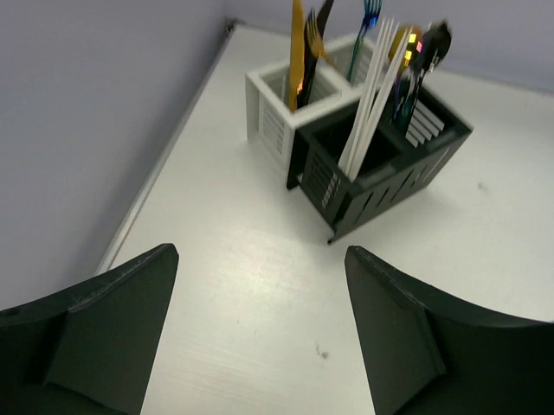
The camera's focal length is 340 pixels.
the white table near [485, 260] z-depth: 45.6 cm
distance between the point at [432, 118] and the white table near [485, 260]: 20.6 cm
less depth (the point at [432, 118] vs the black bin near [381, 185]): the black bin near [381, 185]
nearer item, the white bin near [277, 125] vs the point at [267, 42]: the white bin near [277, 125]
range to the point at [275, 111]: 40.1 cm
distance from camera to the point at [479, 62]: 64.2 cm
range to the point at [499, 186]: 51.7 cm
the point at [446, 177] observed depth: 52.0 cm
